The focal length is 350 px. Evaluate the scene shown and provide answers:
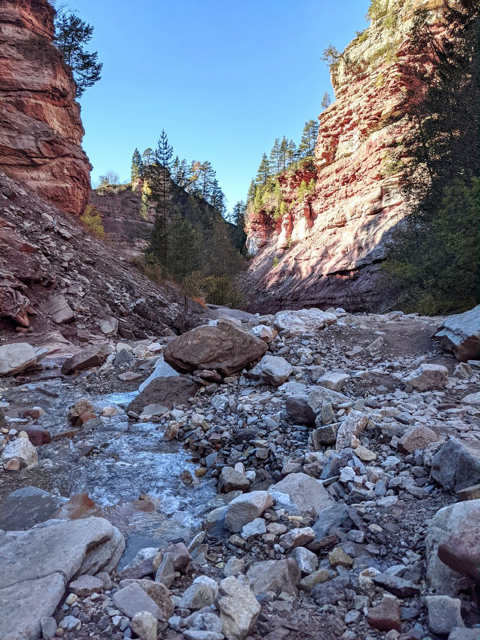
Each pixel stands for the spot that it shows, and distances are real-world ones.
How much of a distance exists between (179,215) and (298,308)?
1187 centimetres

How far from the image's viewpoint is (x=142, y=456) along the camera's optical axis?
431 cm

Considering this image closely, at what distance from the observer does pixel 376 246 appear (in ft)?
68.3

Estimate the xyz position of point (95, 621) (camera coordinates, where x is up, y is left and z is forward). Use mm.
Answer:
(-1476, 710, 1717)

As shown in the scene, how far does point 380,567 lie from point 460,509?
0.57 metres

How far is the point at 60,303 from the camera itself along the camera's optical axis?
10039mm

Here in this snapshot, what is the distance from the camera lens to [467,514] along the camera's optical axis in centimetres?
176

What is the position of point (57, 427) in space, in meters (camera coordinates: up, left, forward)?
(-1.54, 2.62, 5.02)

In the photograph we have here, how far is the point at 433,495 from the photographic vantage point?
2484mm

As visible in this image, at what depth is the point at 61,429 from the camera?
497cm

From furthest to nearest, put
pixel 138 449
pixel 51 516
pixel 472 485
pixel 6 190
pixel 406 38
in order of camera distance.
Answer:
pixel 406 38 → pixel 6 190 → pixel 138 449 → pixel 51 516 → pixel 472 485

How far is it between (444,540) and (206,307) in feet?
51.6

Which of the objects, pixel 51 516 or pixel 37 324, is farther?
pixel 37 324

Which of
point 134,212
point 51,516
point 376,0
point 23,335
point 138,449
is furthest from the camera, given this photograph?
point 134,212

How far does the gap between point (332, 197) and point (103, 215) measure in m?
29.0

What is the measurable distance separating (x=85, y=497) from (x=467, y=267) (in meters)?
9.59

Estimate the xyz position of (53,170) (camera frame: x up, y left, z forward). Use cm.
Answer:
(644, 803, 1511)

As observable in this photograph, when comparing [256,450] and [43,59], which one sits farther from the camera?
[43,59]

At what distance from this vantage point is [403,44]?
2170cm

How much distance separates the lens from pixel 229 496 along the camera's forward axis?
333cm

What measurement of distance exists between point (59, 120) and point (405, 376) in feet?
59.6

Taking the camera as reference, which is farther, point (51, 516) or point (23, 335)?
point (23, 335)

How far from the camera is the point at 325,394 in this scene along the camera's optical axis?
4254mm
